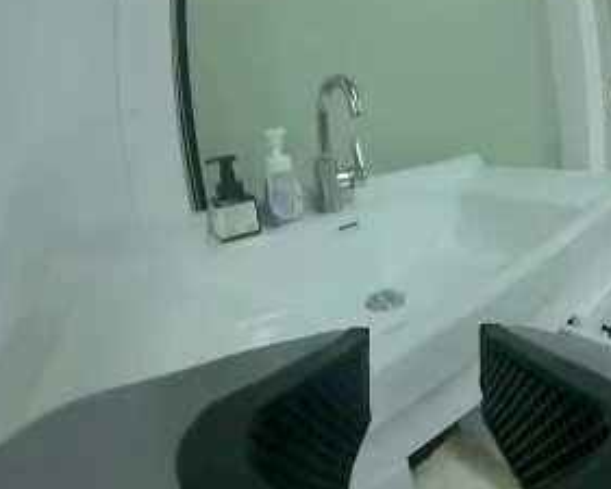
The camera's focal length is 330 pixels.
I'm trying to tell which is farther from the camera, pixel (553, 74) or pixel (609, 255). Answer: pixel (553, 74)
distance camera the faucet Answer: approx. 63.8 cm
